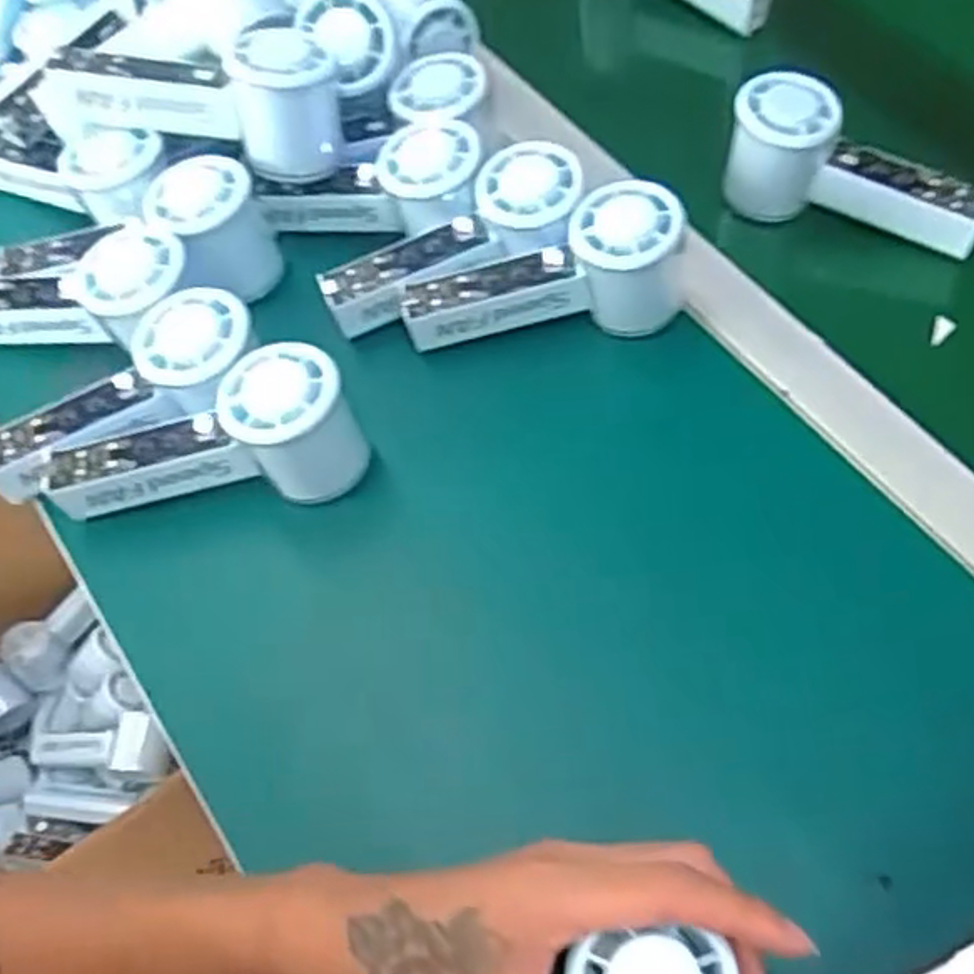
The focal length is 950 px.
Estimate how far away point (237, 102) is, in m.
0.498
